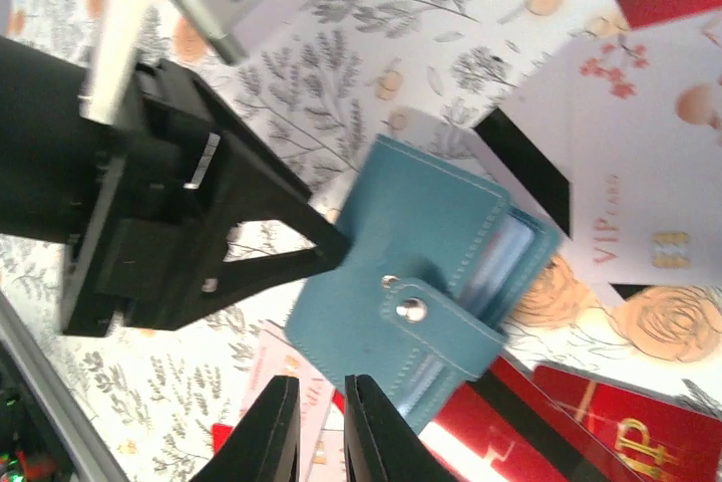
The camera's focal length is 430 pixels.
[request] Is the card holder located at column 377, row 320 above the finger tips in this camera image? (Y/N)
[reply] Y.
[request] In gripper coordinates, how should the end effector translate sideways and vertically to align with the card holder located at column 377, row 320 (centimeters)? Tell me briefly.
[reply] You'd move 2.0 cm right and 3.2 cm down.
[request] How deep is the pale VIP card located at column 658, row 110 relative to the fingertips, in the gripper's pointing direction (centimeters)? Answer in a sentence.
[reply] Only counting the approach direction, the pale VIP card located at column 658, row 110 is forward of the fingertip plane by 7.8 cm.
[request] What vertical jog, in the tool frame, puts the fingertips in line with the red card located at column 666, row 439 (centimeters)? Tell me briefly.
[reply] Move 4.3 cm down.
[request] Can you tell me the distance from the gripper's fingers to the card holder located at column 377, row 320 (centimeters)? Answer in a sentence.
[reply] Measured at the fingertips, my distance to the card holder located at column 377, row 320 is 8.4 cm.
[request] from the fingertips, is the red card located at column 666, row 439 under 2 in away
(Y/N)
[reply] N
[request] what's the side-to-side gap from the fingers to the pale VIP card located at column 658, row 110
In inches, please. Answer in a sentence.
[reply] The sideways correction needed to align the end effector with the pale VIP card located at column 658, row 110 is 4.3 in right.
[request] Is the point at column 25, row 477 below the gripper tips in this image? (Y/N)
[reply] Y.
